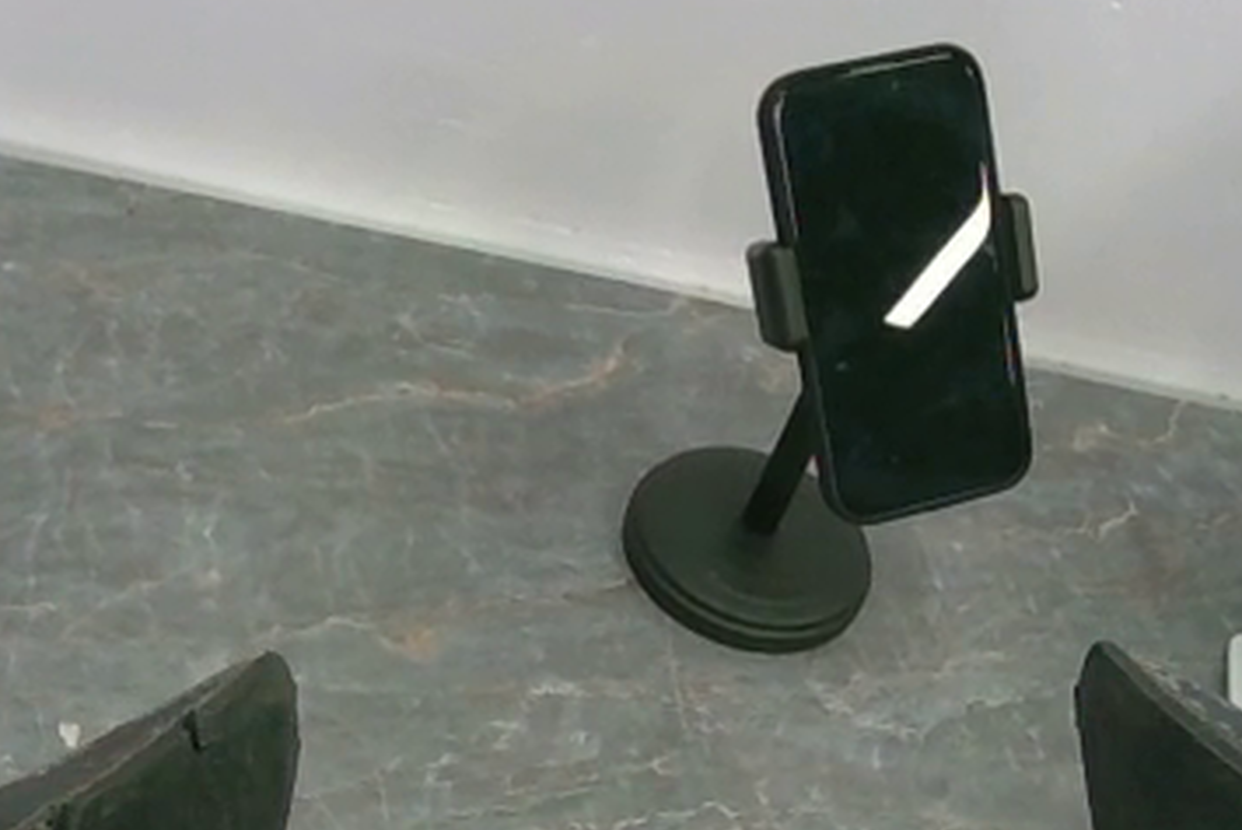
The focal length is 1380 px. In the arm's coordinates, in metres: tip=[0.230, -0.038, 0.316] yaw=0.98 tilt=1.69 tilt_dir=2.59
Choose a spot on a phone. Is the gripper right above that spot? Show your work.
Phone: at (879, 141)
Going straight down, the gripper lands: below the image
Error right in the image ≈ 0.083 m
Error up in the image ≈ 0.304 m
Image right, in the arm's axes = (cos(yaw), sin(yaw)) = (cos(0.98), sin(0.98)) = (0.557, 0.830)
Image up, in the arm's axes = (-sin(yaw), cos(yaw)) = (-0.830, 0.557)
Move = error right × image right + error up × image up = 0.083 × (0.557, 0.830) + 0.304 × (-0.830, 0.557) = (-0.206, 0.238) m
New position = tip + move = (0.230, -0.038) + (-0.206, 0.238) = (0.024, 0.200) m
Length of the move = √((-0.206)² + 0.238²) = 0.315 m
Lined up (within 0.02 m)? 0.315 ≥ 0.02, so no
